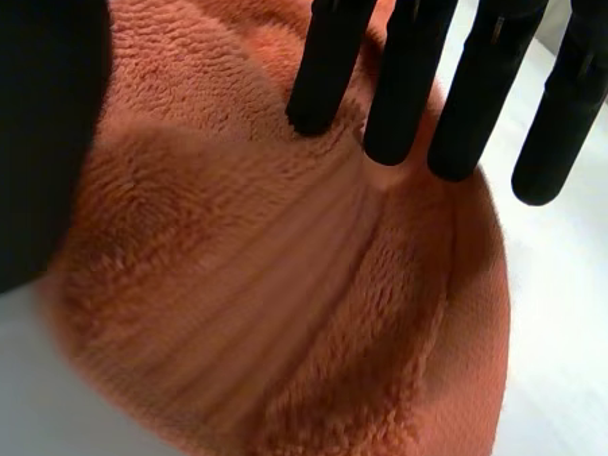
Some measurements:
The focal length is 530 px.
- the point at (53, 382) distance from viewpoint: 10 cm
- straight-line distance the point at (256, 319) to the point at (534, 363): 9 cm
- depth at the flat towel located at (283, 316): 12 cm
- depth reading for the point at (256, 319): 12 cm
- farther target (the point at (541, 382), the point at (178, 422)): the point at (541, 382)
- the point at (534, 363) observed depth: 16 cm
